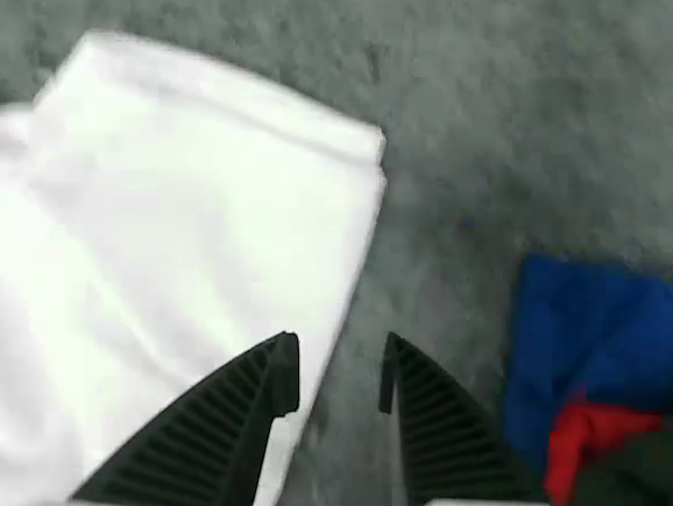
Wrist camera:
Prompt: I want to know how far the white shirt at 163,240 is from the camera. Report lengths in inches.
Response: 7.8

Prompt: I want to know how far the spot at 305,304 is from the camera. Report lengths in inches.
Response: 8.3

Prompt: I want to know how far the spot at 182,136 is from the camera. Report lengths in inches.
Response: 7.7

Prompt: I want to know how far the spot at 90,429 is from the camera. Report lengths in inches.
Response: 8.0

